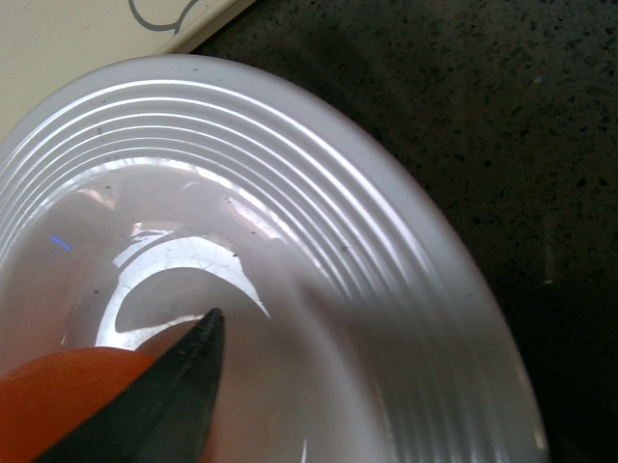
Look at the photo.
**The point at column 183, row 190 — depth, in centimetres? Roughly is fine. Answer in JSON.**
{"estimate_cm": 11}

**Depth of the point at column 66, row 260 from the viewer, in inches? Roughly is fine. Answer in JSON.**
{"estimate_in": 5}

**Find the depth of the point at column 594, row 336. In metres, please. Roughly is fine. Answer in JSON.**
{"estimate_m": 0.09}

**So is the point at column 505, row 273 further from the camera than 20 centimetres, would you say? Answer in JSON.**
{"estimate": false}

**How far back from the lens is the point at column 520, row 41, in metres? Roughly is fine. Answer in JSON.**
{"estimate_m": 0.09}

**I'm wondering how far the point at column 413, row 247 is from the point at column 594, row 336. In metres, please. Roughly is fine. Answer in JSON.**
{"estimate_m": 0.06}

